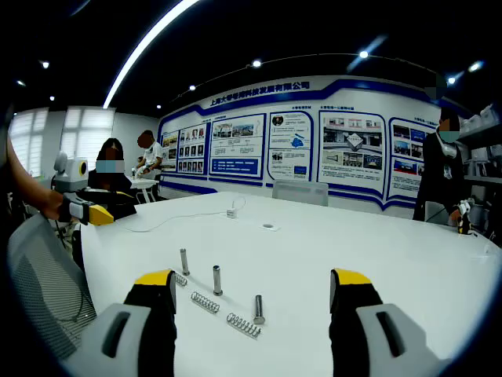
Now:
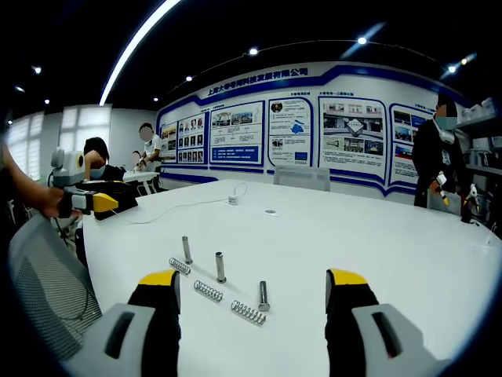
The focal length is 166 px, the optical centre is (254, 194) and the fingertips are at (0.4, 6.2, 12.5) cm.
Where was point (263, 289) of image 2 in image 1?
[259, 303]
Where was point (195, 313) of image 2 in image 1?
[192, 324]
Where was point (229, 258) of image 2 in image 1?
[226, 271]
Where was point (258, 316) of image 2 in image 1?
[253, 328]
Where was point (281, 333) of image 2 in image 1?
[276, 345]
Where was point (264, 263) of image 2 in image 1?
[260, 276]
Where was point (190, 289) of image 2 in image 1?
[187, 299]
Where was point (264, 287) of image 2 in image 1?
[260, 300]
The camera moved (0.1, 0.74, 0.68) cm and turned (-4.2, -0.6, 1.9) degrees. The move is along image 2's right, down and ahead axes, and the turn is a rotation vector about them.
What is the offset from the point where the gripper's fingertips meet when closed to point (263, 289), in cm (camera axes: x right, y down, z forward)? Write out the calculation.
In image 1: (259, 303)
Lens distortion: too large to triangulate
Estimated depth ~ 22.3 cm
Right of the camera ~ 1.5 cm
Down from the camera ~ 14.5 cm
From the fingertips = (right, down, depth) - fingertips = (1.5, 14.5, 22.3) - (0.4, 6.2, 12.5) = (1.1, 8.3, 9.8) cm
Is that point where the fingertips would close? no
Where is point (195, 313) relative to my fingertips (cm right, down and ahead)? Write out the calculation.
In image 1: (192, 324)
Lens distortion: too large to triangulate
Estimated depth ~ 17.8 cm
Right of the camera ~ -8.2 cm
Down from the camera ~ 16.8 cm
From the fingertips = (right, down, depth) - fingertips = (-8.2, 16.8, 17.8) - (0.4, 6.2, 12.5) = (-8.6, 10.6, 5.3) cm
Is that point where the fingertips would close? no
